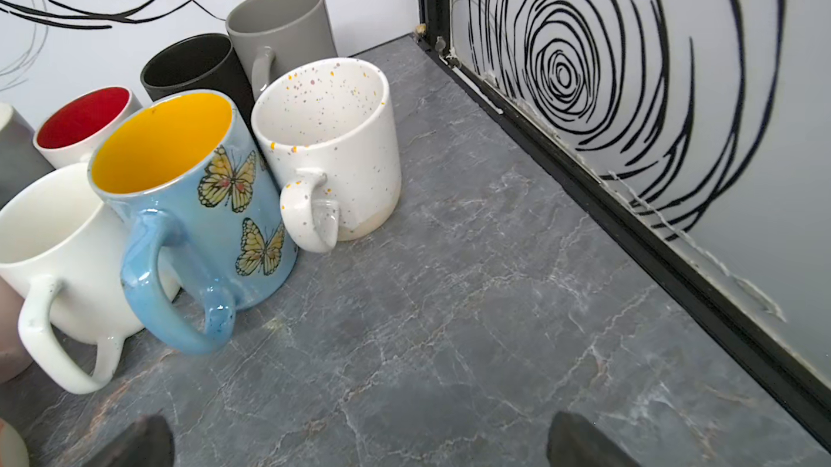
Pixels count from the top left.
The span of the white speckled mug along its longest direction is 4.7 inches.
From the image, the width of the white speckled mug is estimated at 3.1 inches.
